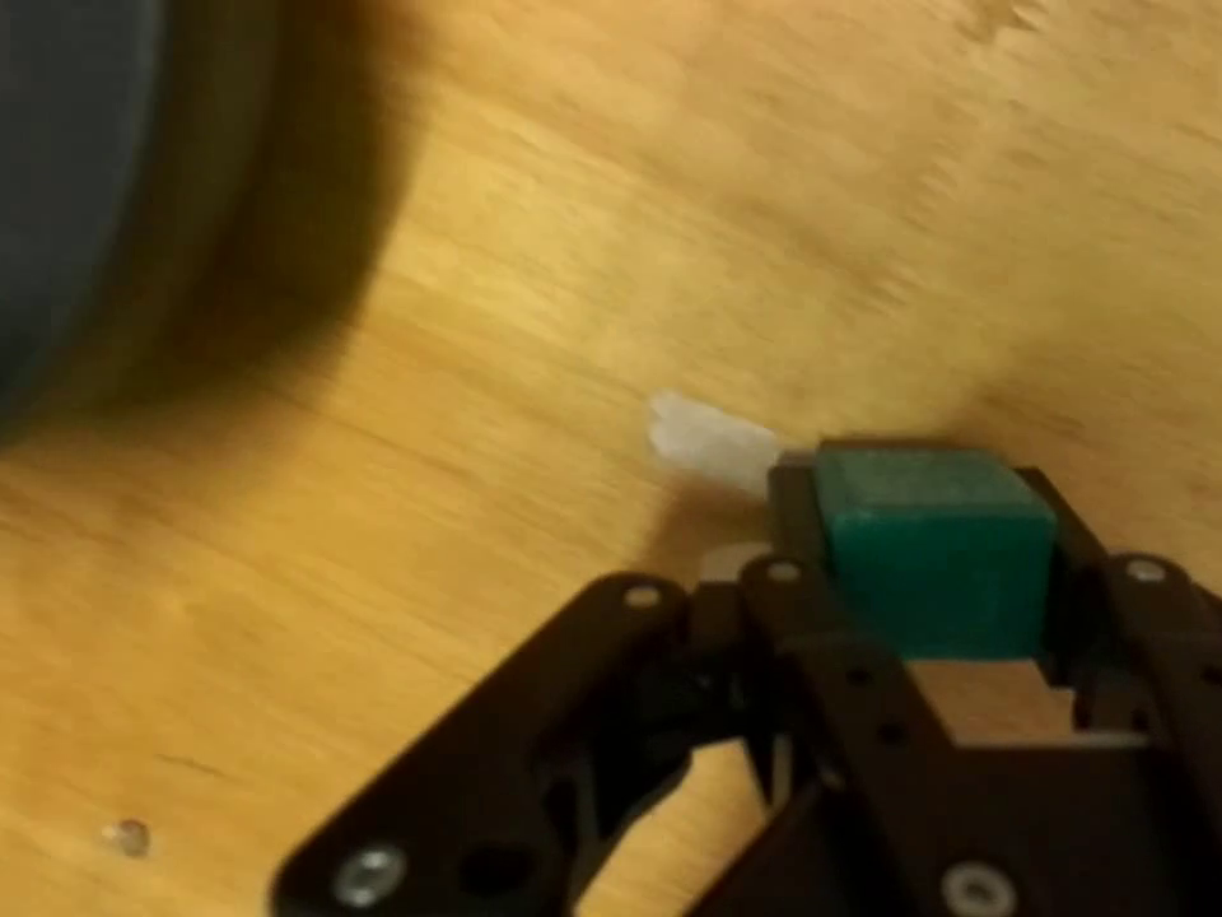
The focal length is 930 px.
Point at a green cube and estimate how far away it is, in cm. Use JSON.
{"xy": [941, 578], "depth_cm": 13.9}
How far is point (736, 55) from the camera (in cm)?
16.4
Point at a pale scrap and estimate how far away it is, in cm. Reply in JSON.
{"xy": [708, 438], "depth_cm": 17.8}
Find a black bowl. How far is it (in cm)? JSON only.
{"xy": [24, 217], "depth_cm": 18.1}
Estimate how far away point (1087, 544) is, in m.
0.138
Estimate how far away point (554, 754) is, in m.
0.092
